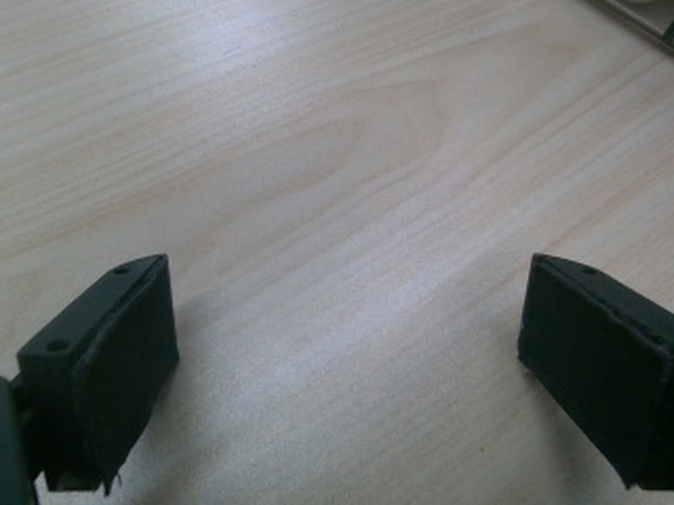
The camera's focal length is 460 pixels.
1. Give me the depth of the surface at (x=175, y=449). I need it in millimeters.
It's about 99 millimeters away.
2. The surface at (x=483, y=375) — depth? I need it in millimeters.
It's 112 millimeters away.
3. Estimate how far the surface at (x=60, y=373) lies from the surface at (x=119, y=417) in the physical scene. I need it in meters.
About 0.015 meters, straight-line.
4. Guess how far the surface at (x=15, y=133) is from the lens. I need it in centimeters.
Roughly 13.5 centimeters.
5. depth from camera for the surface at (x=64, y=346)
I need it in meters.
Its depth is about 0.062 meters.
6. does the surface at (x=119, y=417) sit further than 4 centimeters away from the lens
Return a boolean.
true
